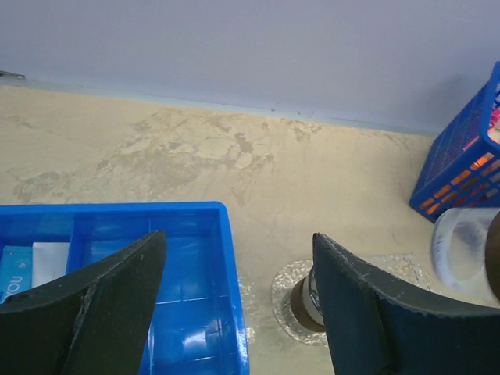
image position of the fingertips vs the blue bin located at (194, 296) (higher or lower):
Higher.
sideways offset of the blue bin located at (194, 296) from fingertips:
7 centimeters left.
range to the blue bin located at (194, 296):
39 centimeters.
